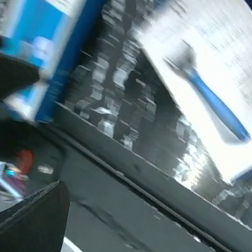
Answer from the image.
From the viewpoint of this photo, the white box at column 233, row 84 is 325 mm away.
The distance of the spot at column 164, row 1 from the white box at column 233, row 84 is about 145 mm.
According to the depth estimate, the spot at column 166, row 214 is 408 mm from the camera.
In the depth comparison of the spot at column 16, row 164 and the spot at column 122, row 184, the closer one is the spot at column 122, row 184.
